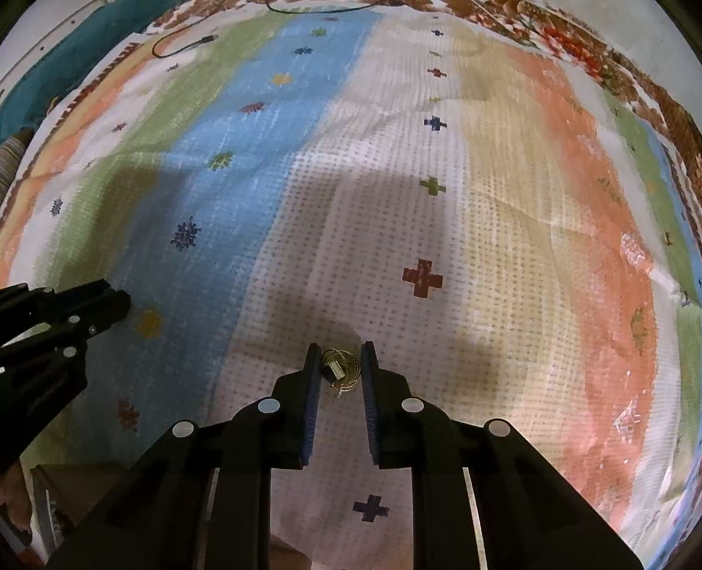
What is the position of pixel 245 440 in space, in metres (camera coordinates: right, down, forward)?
(-0.027, 0.041, 0.062)

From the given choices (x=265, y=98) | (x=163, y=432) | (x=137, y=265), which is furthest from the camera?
(x=265, y=98)

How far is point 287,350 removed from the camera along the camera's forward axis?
0.124 meters

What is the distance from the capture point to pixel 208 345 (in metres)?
0.125

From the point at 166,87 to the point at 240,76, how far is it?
0.341 feet

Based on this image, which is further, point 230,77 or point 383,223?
point 230,77

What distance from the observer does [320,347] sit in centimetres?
12.0

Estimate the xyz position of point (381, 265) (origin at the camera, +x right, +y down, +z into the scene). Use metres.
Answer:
(0.015, -0.009, 0.136)

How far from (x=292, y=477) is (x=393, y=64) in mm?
325

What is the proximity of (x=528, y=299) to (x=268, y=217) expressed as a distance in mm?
148

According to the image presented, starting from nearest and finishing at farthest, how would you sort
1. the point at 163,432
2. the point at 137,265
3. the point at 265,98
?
the point at 163,432 < the point at 137,265 < the point at 265,98

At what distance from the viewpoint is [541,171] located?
6.23 inches

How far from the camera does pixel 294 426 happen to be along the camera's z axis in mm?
72

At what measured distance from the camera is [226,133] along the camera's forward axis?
0.561ft

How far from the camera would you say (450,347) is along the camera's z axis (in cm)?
12.3

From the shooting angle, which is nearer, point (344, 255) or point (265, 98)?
point (344, 255)

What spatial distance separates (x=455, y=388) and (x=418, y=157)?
0.132 meters

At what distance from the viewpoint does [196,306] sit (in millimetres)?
132

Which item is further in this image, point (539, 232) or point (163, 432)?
point (539, 232)

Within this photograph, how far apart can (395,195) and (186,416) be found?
0.161 m

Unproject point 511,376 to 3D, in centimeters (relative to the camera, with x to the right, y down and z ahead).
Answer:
(7.9, 4.5, 11.7)

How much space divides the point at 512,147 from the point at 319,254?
161 millimetres

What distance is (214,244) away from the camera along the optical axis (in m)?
0.143
